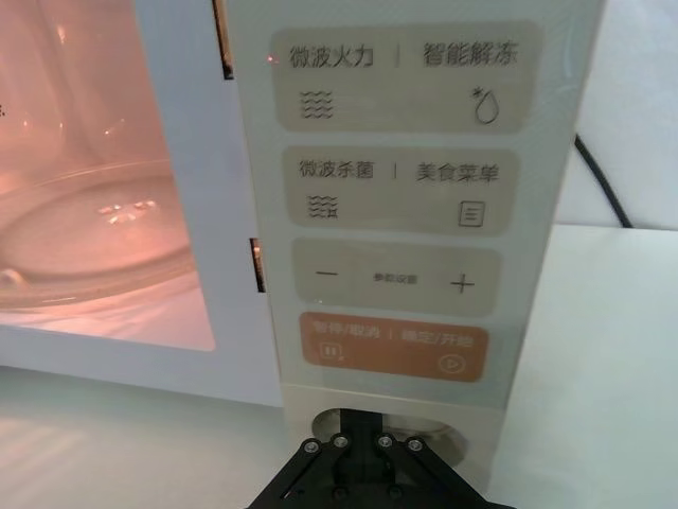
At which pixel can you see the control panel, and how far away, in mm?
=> x=392, y=211, 110 mm
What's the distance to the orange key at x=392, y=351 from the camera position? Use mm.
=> 135 mm.
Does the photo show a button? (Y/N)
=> Y.
